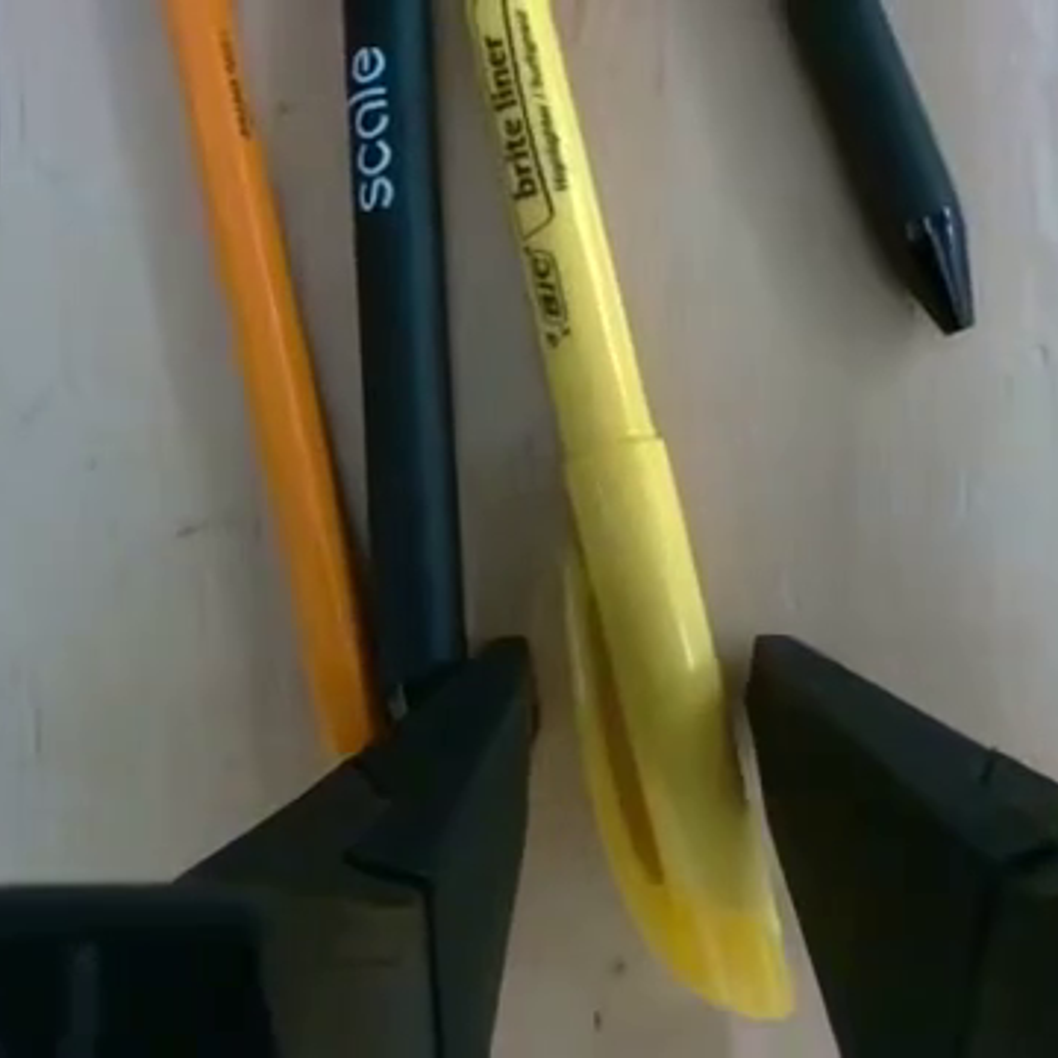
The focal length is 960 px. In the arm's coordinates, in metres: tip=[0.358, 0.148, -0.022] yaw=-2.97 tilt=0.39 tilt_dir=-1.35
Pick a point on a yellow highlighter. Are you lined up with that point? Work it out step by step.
Yellow highlighter: pixel (618, 556)
Going straight down, the gripper lands at: (663, 693)
Gap right in the image ≈ -0.005 m
Gap up in the image ≈ 0.015 m
Image right, in the arm's axes = (cos(yaw), sin(yaw)) = (cos(-2.97), sin(-2.97)) = (-0.985, -0.171)
Image up, in the arm's axes = (-sin(yaw), cos(yaw)) = (0.171, -0.985)
Move = gap right × image right + gap up × image up = -0.005 × (-0.985, -0.171) + 0.015 × (0.171, -0.985) = (0.007, -0.014) m
Target = tip + move = (0.358, 0.148) + (0.007, -0.014) = (0.365, 0.134) m
Length of the move = √(0.007² + (-0.014)²) = 0.016 m
Lined up (within 0.02 m)? 0.016 < 0.02, so yes
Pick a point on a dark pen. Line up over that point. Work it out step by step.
Dark pen: pixel (404, 383)
Going straight down, the gripper lands at: (663, 693)
Gap right in the image ≈ -0.026 m
Gap up in the image ≈ 0.032 m
Image right, in the arm's axes = (cos(yaw), sin(yaw)) = (cos(-2.97), sin(-2.97)) = (-0.985, -0.171)
Image up, in the arm's axes = (-sin(yaw), cos(yaw)) = (0.171, -0.985)
Move = gap right × image right + gap up × image up = -0.026 × (-0.985, -0.171) + 0.032 × (0.171, -0.985) = (0.031, -0.027) m
Target = tip + move = (0.358, 0.148) + (0.031, -0.027) = (0.389, 0.121) m
Length of the move = √(0.031² + (-0.027)²) = 0.041 m
Lined up already (within 0.02 m)? 0.041 ≥ 0.02, so no
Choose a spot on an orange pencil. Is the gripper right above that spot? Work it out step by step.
Orange pencil: pixel (265, 383)
Going straight down, the gripper lands at: (663, 693)
Gap right in the image ≈ -0.039 m
Gap up in the image ≈ 0.032 m
Image right, in the arm's axes = (cos(yaw), sin(yaw)) = (cos(-2.97), sin(-2.97)) = (-0.985, -0.171)
Image up, in the arm's axes = (-sin(yaw), cos(yaw)) = (0.171, -0.985)
Move = gap right × image right + gap up × image up = -0.039 × (-0.985, -0.171) + 0.032 × (0.171, -0.985) = (0.044, -0.025) m
Target = tip + move = (0.358, 0.148) + (0.044, -0.025) = (0.402, 0.123) m
Length of the move = √(0.044² + (-0.025)²) = 0.051 m
Lined up (within 0.02 m)? 0.051 ≥ 0.02, so no
